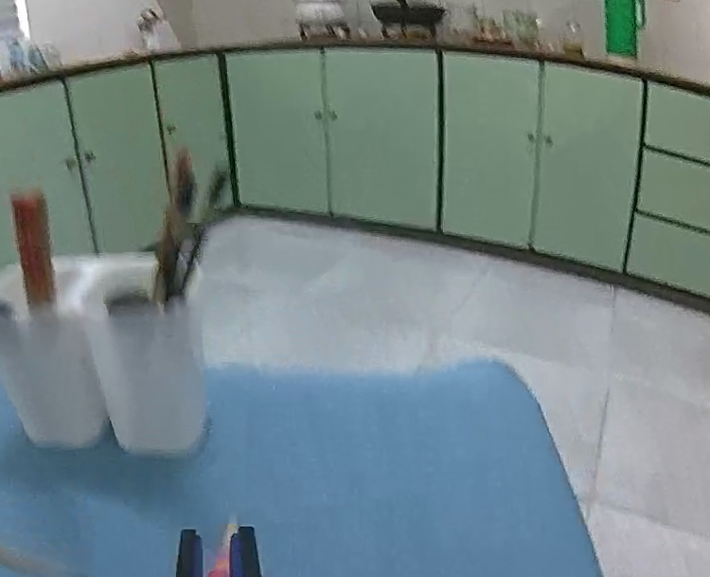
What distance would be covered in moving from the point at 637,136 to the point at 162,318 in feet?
6.225

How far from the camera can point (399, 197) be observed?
2.264m

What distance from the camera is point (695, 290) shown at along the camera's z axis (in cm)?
185.5

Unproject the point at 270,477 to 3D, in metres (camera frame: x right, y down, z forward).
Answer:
(-0.053, 0.122, 0.361)

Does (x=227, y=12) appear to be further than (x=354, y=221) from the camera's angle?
Yes

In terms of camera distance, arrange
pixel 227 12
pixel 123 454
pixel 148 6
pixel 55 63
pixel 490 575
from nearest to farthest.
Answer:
pixel 490 575, pixel 123 454, pixel 55 63, pixel 148 6, pixel 227 12

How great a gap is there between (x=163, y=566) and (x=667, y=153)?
198.4cm

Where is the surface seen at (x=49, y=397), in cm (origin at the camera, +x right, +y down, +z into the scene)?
(-20.4, 7.0, 34.8)

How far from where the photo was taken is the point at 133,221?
6.461 ft

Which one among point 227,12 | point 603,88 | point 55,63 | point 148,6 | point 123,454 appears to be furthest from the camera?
point 227,12

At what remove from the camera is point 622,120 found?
5.831 ft

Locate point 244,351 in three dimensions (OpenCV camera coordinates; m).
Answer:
(-0.286, 0.164, 1.486)

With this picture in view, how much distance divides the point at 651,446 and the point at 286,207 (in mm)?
1775

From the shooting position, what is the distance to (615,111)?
1774mm

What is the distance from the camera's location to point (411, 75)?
6.703 ft

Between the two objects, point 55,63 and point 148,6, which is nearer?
point 55,63

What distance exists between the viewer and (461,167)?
6.919ft

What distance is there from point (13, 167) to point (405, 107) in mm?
1364

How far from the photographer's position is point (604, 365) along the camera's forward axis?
1.497m

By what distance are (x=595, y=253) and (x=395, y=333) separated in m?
0.909

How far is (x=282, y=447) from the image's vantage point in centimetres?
38.9

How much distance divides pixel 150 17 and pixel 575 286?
2.162 meters

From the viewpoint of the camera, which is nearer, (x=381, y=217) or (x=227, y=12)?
(x=381, y=217)
